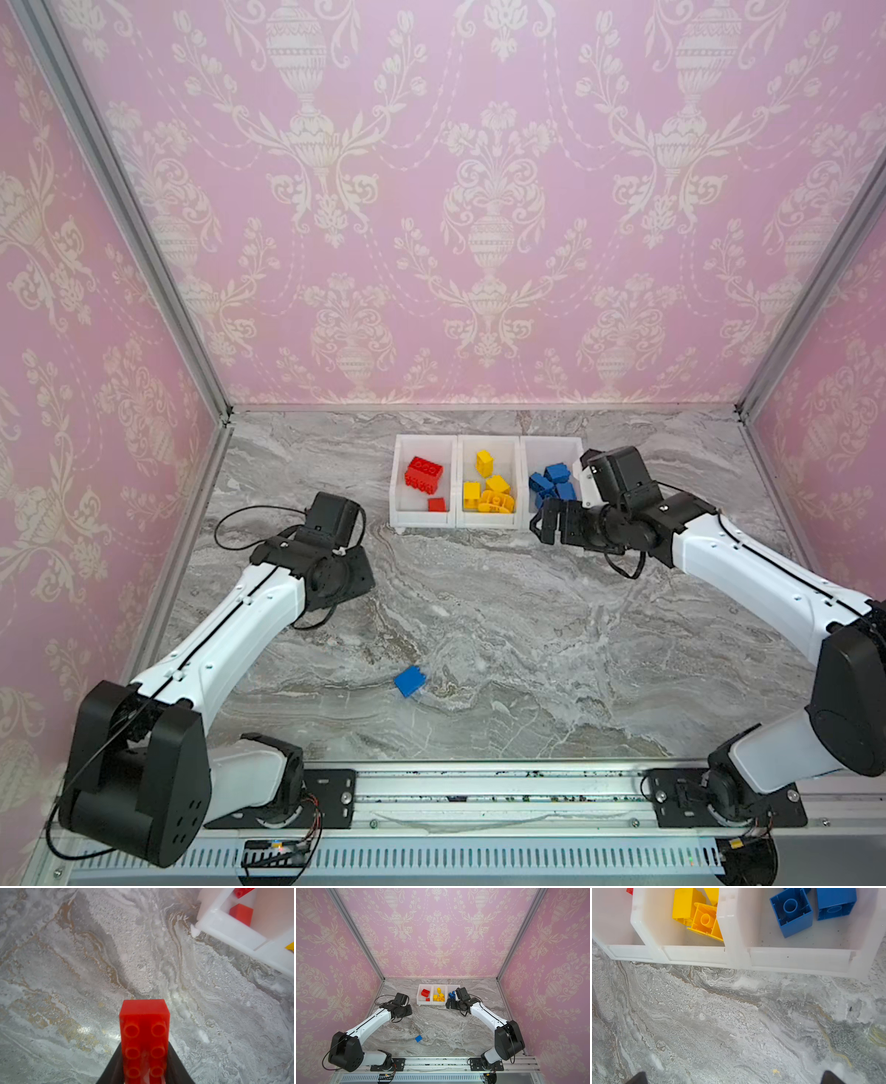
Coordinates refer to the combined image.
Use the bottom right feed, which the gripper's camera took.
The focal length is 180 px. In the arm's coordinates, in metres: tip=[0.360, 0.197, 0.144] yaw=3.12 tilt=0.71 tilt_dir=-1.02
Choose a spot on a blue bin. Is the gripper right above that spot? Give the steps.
Blue bin: pixel (800, 959)
Going straight down, the gripper lands at: (776, 1037)
Offset right in the image: about 0.033 m
Offset up in the image: about 0.078 m
Image right, in the arm's axes = (cos(yaw), sin(yaw)) = (cos(3.12), sin(3.12)) = (-1.000, 0.022)
Image up, in the arm's axes = (-sin(yaw), cos(yaw)) = (-0.022, -1.000)
Move = offset right * image right + offset up * image up = 0.033 * (-1.000, 0.022) + 0.078 * (-0.022, -1.000) = (-0.035, -0.077) m
Target = tip + move = (0.360, 0.197) + (-0.035, -0.077) = (0.325, 0.120) m
Length of the move = sqrt((-0.035)^2 + (-0.077)^2) = 0.085 m
Lined up (within 0.02 m)? 0.085 >= 0.02, so no
